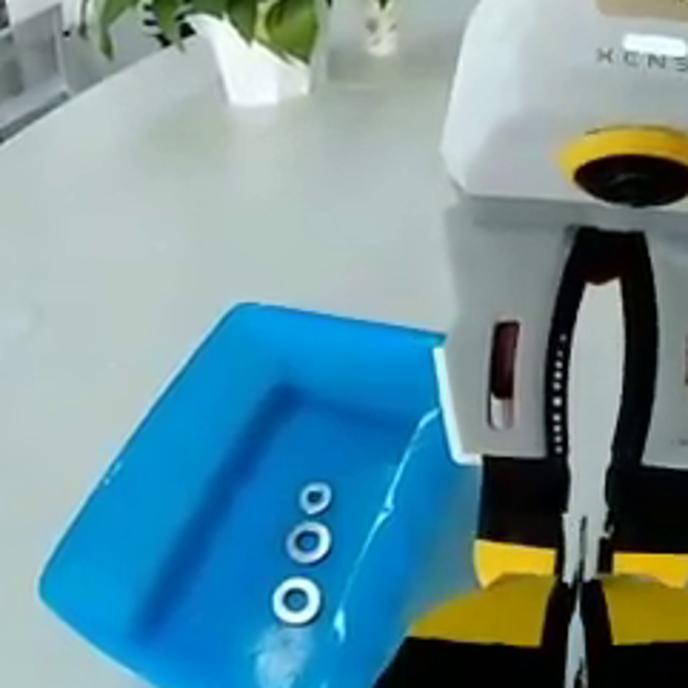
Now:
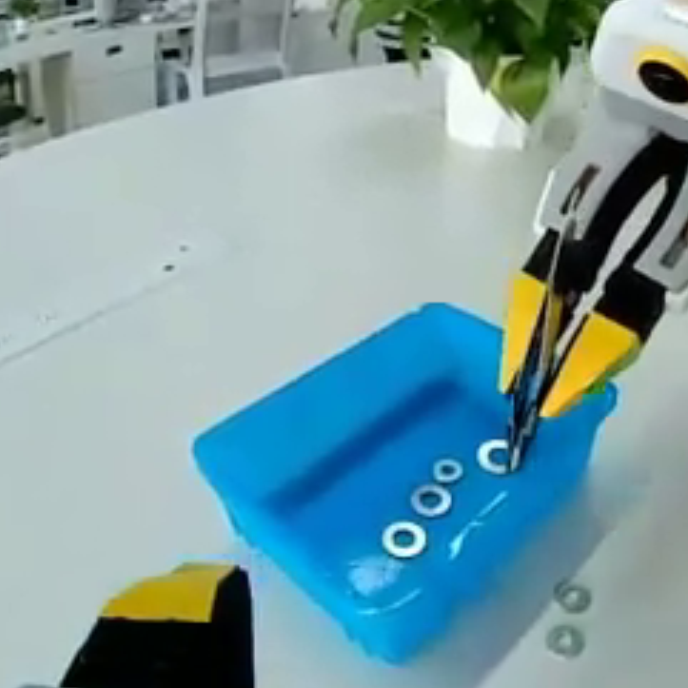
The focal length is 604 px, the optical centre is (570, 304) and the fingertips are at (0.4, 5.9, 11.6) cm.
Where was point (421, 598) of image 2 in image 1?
[336, 684]
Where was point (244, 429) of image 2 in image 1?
[83, 542]
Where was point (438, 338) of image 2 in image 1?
[257, 342]
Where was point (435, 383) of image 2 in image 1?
[271, 395]
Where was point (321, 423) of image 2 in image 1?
[163, 499]
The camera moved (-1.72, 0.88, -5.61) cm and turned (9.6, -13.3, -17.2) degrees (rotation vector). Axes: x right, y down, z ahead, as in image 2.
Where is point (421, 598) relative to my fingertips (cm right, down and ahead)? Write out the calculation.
Same point in image 1: (336, 684)
Lens distortion: too large to triangulate
Estimated depth ≈ 18.6 cm
Right of the camera ≈ -5.1 cm
Down from the camera ≈ 10.1 cm
Offset = (right, down, depth) − fingertips = (-5.1, 10.1, 18.6) − (0.4, 5.9, 11.6) = (-5.5, 4.2, 7.0) cm
Would the fingertips close on that exact spot? no
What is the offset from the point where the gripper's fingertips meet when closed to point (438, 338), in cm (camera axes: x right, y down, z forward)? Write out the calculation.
Same point in image 1: (257, 342)
Lens distortion: too large to triangulate
Estimated depth ≈ 33.3 cm
Right of the camera = (x − centre x) × depth / focal length = (438 − 570) × 33.3 / 604 = -7.3 cm
Down from the camera = (y − centre y) × depth / focal length = (338 − 304) × 33.3 / 604 = 1.9 cm
Offset = (right, down, depth) − fingertips = (-7.3, 1.9, 33.3) − (0.4, 5.9, 11.6) = (-7.7, -4.0, 21.7) cm
Would the fingertips close on that exact spot? no
